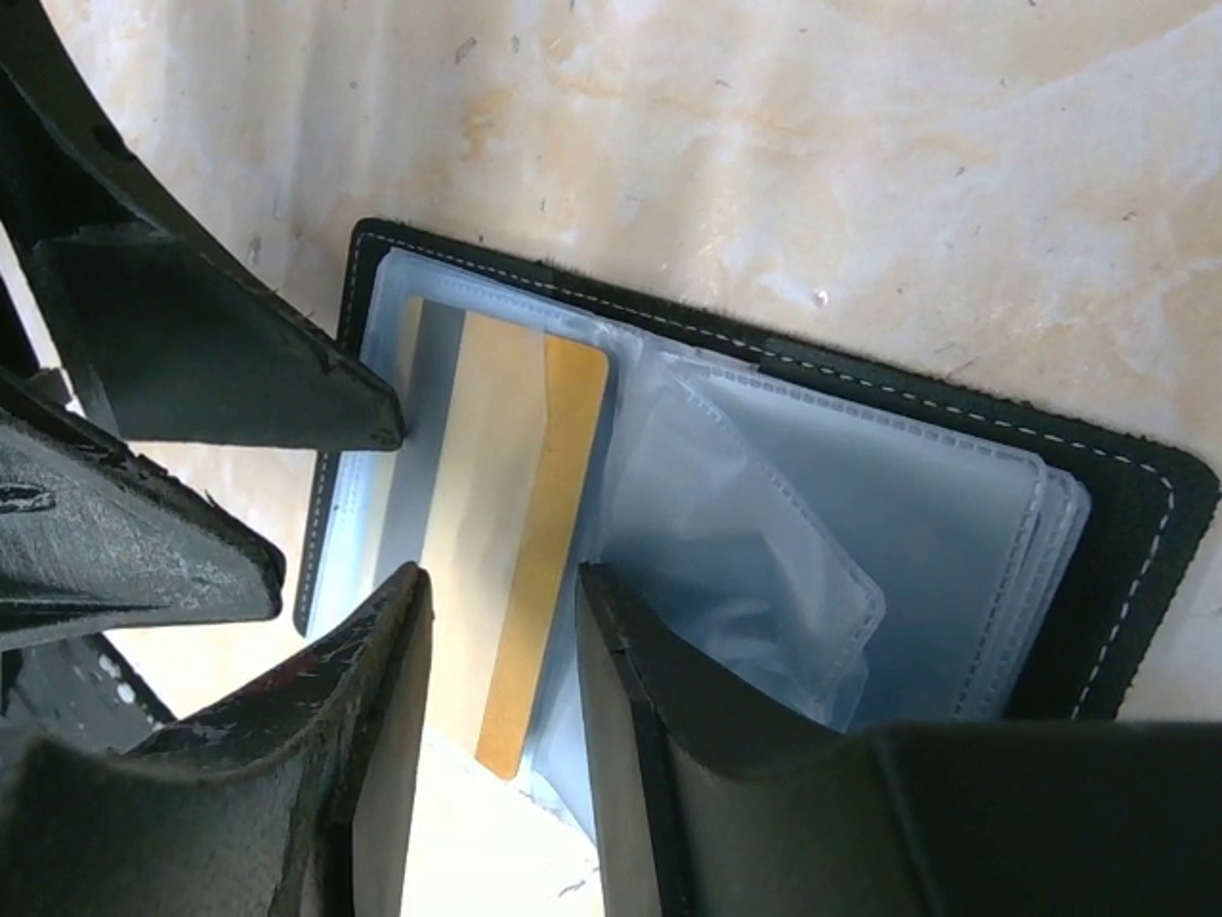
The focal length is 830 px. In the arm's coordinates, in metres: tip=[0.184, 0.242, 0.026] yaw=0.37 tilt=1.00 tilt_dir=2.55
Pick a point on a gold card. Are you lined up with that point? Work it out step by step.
Gold card: pixel (512, 440)
Where the gripper would land if it went straight down: (538, 569)
Offset right in the picture ~ -0.006 m
Offset up in the picture ~ 0.024 m
Picture right, in the arm's axes = (cos(yaw), sin(yaw)) = (cos(0.37), sin(0.37)) = (0.932, 0.362)
Picture up, in the arm's axes = (-sin(yaw), cos(yaw)) = (-0.362, 0.932)
Move = offset right * picture right + offset up * picture up = -0.006 * (0.932, 0.362) + 0.024 * (-0.362, 0.932) = (-0.014, 0.020) m
Target = tip + move = (0.184, 0.242) + (-0.014, 0.020) = (0.170, 0.262) m
Distance to move = sqrt((-0.014)**2 + 0.020**2) = 0.024 m
Lined up (within 0.02 m)? 0.024 >= 0.02, so no
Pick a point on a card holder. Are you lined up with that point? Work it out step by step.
Card holder: pixel (1114, 516)
Where the gripper would land if it went straight down: (538, 569)
Offset right in the picture ~ 0.088 m
Offset up in the picture ~ 0.019 m
Picture right, in the arm's axes = (cos(yaw), sin(yaw)) = (cos(0.37), sin(0.37)) = (0.932, 0.362)
Picture up, in the arm's axes = (-sin(yaw), cos(yaw)) = (-0.362, 0.932)
Move = offset right * picture right + offset up * picture up = 0.088 * (0.932, 0.362) + 0.019 * (-0.362, 0.932) = (0.075, 0.050) m
Target = tip + move = (0.184, 0.242) + (0.075, 0.050) = (0.259, 0.292) m
Distance to move = sqrt(0.075**2 + 0.050**2) = 0.090 m
Lined up (within 0.02 m)? 0.090 >= 0.02, so no
